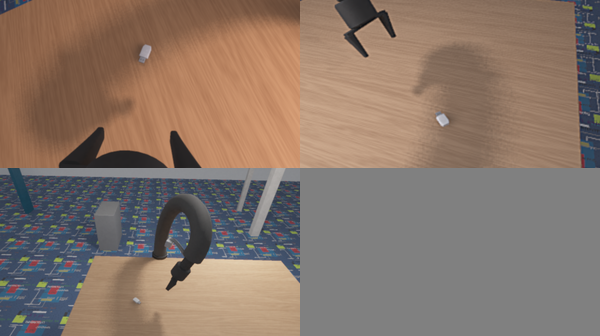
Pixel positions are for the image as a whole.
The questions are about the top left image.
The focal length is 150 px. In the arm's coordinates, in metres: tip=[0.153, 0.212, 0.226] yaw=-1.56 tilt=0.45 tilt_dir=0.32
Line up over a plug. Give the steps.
Plug: at (145, 53)
Going straight down, the gripper lands at: (153, 121)
Error right in the picture ≈ -0.020 m
Error up in the picture ≈ 0.135 m
Picture right, in the arm's axes = (cos(yaw), sin(yaw)) = (cos(-1.56), sin(-1.56)) = (0.011, -1.000)
Picture up, in the arm's axes = (-sin(yaw), cos(yaw)) = (1.000, 0.011)
Move = error right · picture right + error up · picture up = -0.020 · (0.011, -1.000) + 0.135 · (1.000, 0.011) = (0.135, 0.021) m
New position = tip + move = (0.153, 0.212) + (0.135, 0.021) = (0.288, 0.233) m
Length of the move = √(0.135² + 0.021²) = 0.137 m
Already lined up (within 0.02 m)? 0.137 ≥ 0.02, so no
